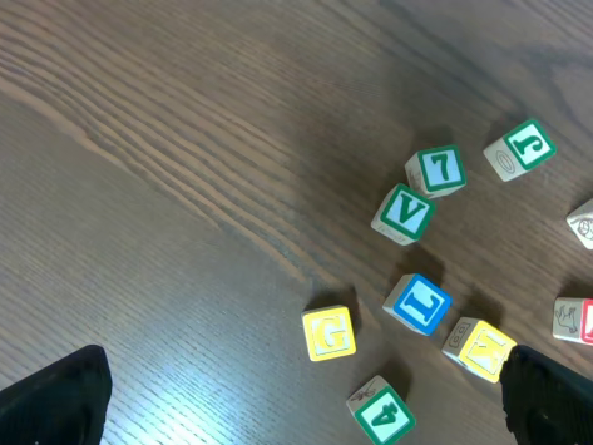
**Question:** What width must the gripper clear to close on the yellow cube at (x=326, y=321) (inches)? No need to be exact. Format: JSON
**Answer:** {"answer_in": 1}

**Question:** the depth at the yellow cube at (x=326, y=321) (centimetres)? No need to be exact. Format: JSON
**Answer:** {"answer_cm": 26}

